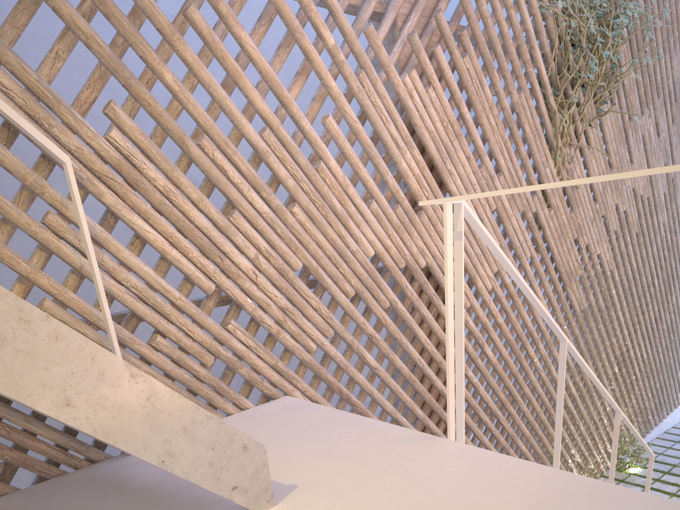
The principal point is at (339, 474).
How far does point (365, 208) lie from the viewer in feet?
5.72

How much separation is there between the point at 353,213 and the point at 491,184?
834 mm

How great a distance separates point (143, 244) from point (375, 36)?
3.24 ft

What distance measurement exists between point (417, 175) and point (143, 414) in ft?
5.11

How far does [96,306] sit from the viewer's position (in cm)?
129

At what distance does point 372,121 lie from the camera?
170 cm

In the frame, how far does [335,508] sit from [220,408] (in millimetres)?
691

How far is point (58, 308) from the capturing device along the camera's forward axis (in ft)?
3.85

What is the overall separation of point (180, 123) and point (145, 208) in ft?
6.51

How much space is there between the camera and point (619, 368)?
12.6 feet

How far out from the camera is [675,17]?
3.15 meters

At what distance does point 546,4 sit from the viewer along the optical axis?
219 cm

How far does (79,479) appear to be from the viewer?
1214 mm

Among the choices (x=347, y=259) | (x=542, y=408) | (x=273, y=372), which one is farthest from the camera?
(x=542, y=408)

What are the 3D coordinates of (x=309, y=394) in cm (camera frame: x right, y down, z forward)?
(-10, -26, 175)

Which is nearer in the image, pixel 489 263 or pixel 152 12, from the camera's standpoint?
pixel 152 12

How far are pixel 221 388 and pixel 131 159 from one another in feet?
1.85

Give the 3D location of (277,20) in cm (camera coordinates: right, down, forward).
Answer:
(-34, -247, 297)

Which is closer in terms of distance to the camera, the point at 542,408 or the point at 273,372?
the point at 273,372

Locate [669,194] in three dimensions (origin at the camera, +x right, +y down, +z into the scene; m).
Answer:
(2.28, -1.94, 3.78)

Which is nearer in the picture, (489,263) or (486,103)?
(486,103)

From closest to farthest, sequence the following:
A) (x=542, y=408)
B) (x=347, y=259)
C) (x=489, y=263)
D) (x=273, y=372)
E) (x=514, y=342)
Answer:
(x=273, y=372)
(x=347, y=259)
(x=489, y=263)
(x=514, y=342)
(x=542, y=408)

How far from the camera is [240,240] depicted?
1446 mm
